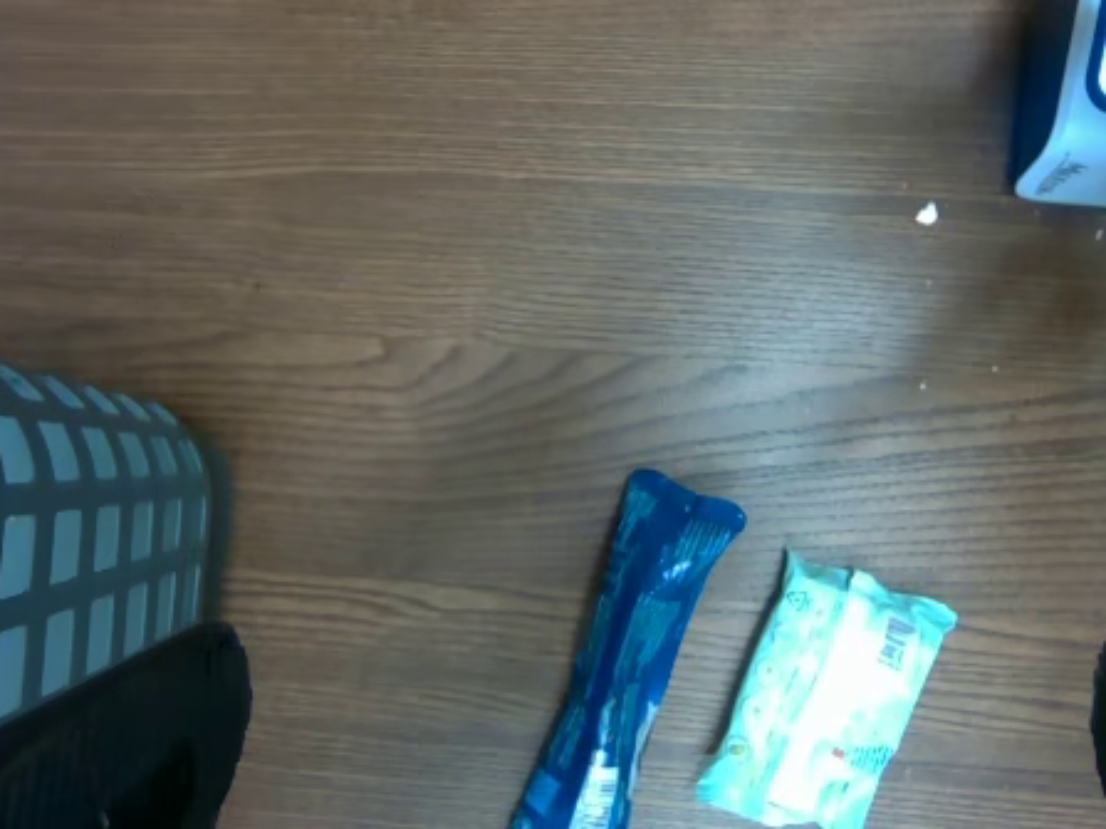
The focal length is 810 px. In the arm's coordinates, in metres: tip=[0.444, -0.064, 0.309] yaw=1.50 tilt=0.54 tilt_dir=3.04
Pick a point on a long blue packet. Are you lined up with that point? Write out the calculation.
Long blue packet: pixel (681, 528)
Spot straight below the gripper: (648, 508)
Offset right in the image ≈ 0.016 m
Offset up in the image ≈ -0.009 m
Image right, in the arm's axes = (cos(yaw), sin(yaw)) = (cos(1.50), sin(1.50)) = (0.071, 0.997)
Image up, in the arm's axes = (-sin(yaw), cos(yaw)) = (-0.997, 0.071)
Move = offset right · image right + offset up · image up = 0.016 · (0.071, 0.997) + (-0.009) · (-0.997, 0.071) = (0.010, 0.015) m
New position = tip + move = (0.444, -0.064) + (0.010, 0.015) = (0.454, -0.049) m
Length of the move = √(0.010² + 0.015²) = 0.018 m
Lined up (within 0.02 m)? 0.018 < 0.02, so yes
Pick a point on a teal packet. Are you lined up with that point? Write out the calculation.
Teal packet: pixel (849, 642)
Spot straight below the gripper: (648, 508)
Offset right in the image ≈ 0.095 m
Offset up in the image ≈ -0.060 m
Image right, in the arm's axes = (cos(yaw), sin(yaw)) = (cos(1.50), sin(1.50)) = (0.071, 0.997)
Image up, in the arm's axes = (-sin(yaw), cos(yaw)) = (-0.997, 0.071)
Move = offset right · image right + offset up · image up = 0.095 · (0.071, 0.997) + (-0.060) · (-0.997, 0.071) = (0.067, 0.090) m
New position = tip + move = (0.444, -0.064) + (0.067, 0.090) = (0.511, 0.026) m
Length of the move = √(0.067² + 0.090²) = 0.112 m
Lined up (within 0.02 m)? 0.112 ≥ 0.02, so no
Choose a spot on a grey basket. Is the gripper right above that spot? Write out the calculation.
Grey basket: pixel (43, 483)
Spot straight below the gripper: (648, 508)
Offset right in the image ≈ -0.193 m
Offset up in the image ≈ 0.014 m
Image right, in the arm's axes = (cos(yaw), sin(yaw)) = (cos(1.50), sin(1.50)) = (0.071, 0.997)
Image up, in the arm's axes = (-sin(yaw), cos(yaw)) = (-0.997, 0.071)
Move = offset right · image right + offset up · image up = -0.193 · (0.071, 0.997) + 0.014 · (-0.997, 0.071) = (-0.028, -0.191) m
New position = tip + move = (0.444, -0.064) + (-0.028, -0.191) = (0.416, -0.255) m
Length of the move = √((-0.028)² + (-0.191)²) = 0.193 m
Lined up (within 0.02 m)? 0.193 ≥ 0.02, so no
